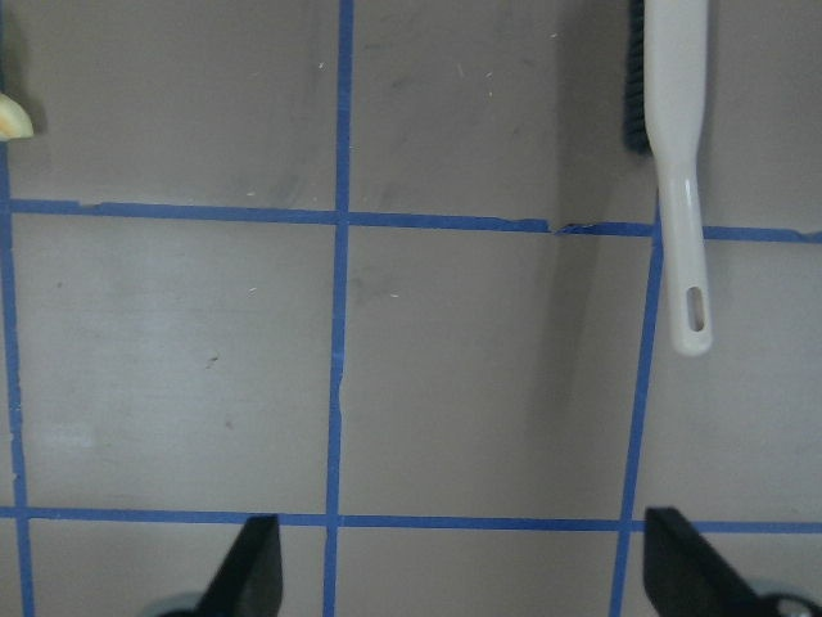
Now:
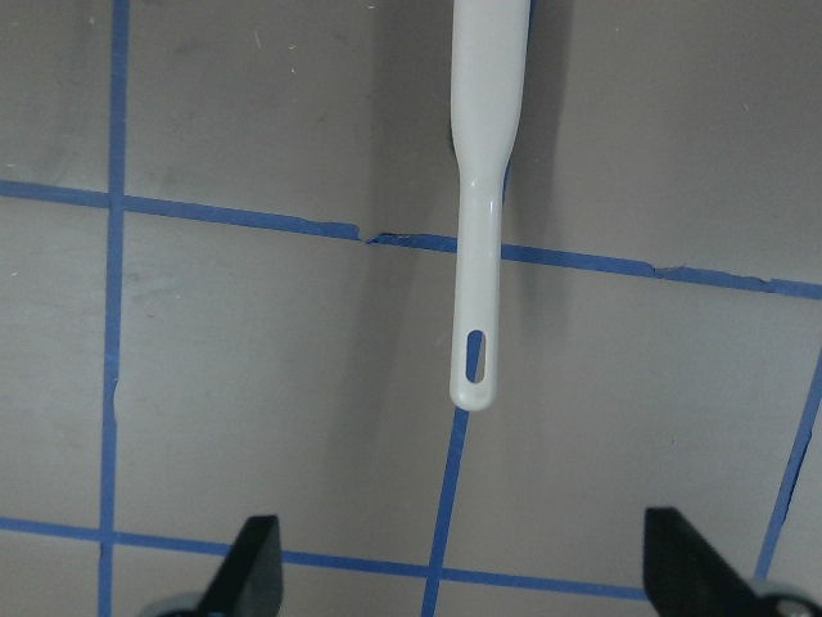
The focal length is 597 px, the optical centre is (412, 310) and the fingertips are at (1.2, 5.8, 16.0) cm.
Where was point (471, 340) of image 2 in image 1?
[689, 295]
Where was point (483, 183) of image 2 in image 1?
[681, 167]
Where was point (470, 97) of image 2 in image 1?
[664, 98]
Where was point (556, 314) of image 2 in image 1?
[720, 279]
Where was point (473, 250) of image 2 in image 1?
[680, 221]
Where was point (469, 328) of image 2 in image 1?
[687, 286]
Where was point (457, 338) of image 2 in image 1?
[677, 295]
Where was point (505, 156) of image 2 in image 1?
[696, 143]
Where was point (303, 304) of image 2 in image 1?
[502, 291]
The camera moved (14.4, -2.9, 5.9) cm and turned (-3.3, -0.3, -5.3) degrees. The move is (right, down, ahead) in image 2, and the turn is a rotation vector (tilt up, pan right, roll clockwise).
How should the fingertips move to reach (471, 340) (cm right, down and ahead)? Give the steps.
Same point in image 1: (689, 295)
Lens distortion: small
Without the rotation = (689, 295) rotated by (3.3, 0.3, 5.3) degrees = (695, 286)
Shift in x = 695 - 471 = 224 px
Pixels from centre = 695 - 412 = 283 px
Depth = (focal length × move right - pixels from centre × move ahead) / shift = (597 × 14.4 - 283 × 5.9) / 224 = (8596.8 - 1669.7) / 224 = 6927.1 / 224 = 30.9 cm
Right of the camera = (x - centre x) × depth / focal length = (471 - 412) × 30.9 / 597 = 3.1 cm
Down from the camera = (y - centre y) × depth / focal length = (340 - 310) × 30.9 / 597 = 1.6 cm
From the fingertips = (right, down, depth) - fingertips = (3.1, 1.6, 30.9) - (1.2, 5.8, 16.0) = (1.9, -4.2, 14.9) cm
Between the fingers? no
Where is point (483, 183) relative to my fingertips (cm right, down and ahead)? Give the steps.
Same point in image 1: (681, 167)
Lens distortion: small
Without the rotation = (681, 167) rotated by (3.3, 0.3, 5.3) degrees = (703, 156)
Shift in x = 703 - 483 = 220 px
Pixels from centre = 703 - 412 = 291 px
Depth = (focal length × move right - pixels from centre × move ahead) / shift = (597 × 14.4 - 291 × 5.9) / 220 = (8596.8 - 1716.9) / 220 = 6879.9 / 220 = 31.3 cm
Right of the camera = (x - centre x) × depth / focal length = (483 - 412) × 31.3 / 597 = 3.7 cm
Down from the camera = (y - centre y) × depth / focal length = (183 - 310) × 31.3 / 597 = -6.7 cm
From the fingertips = (right, down, depth) - fingertips = (3.7, -6.7, 31.3) - (1.2, 5.8, 16.0) = (2.5, -12.5, 15.3) cm
Between the fingers? no
